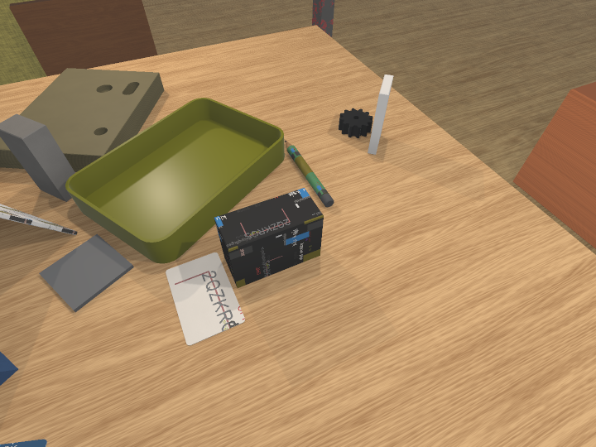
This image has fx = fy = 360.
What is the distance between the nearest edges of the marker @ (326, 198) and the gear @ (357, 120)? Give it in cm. 8
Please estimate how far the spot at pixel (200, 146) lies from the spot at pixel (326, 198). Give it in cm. 19
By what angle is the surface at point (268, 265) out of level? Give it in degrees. 90
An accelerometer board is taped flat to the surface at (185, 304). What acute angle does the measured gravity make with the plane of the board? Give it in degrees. 90
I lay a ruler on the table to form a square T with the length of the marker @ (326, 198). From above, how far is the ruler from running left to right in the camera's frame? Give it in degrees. 25
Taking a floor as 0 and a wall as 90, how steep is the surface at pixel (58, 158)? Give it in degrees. 90
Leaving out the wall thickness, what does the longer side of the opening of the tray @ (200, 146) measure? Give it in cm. 21
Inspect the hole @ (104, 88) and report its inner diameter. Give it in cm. 2
